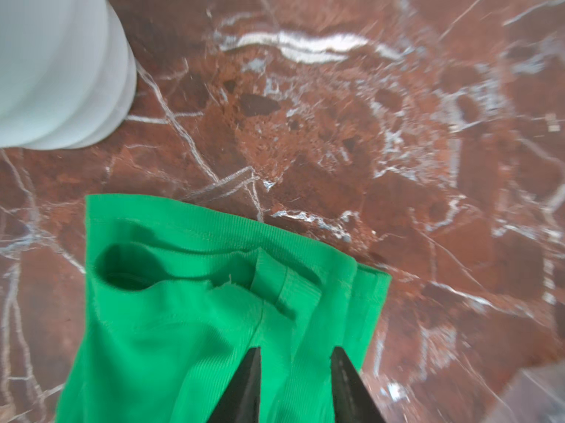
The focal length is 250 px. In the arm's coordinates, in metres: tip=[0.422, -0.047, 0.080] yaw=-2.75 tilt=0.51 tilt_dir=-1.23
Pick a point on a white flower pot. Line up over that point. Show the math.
White flower pot: pixel (28, 73)
Where the gripper would land: (292, 320)
Error right in the picture ≈ -0.104 m
Error up in the picture ≈ 0.106 m
Picture right, in the arm's axes = (cos(yaw), sin(yaw)) = (cos(-2.75), sin(-2.75)) = (-0.924, -0.382)
Picture up, in the arm's axes = (-sin(yaw), cos(yaw)) = (0.382, -0.924)
Move = error right × picture right + error up × picture up = -0.104 × (-0.924, -0.382) + 0.106 × (0.382, -0.924) = (0.137, -0.058) m
New position = tip + move = (0.422, -0.047) + (0.137, -0.058) = (0.559, -0.105) m
Distance to move = √(0.137² + (-0.058)²) = 0.149 m
Lined up before the move (within 0.02 m)? 0.149 ≥ 0.02, so no
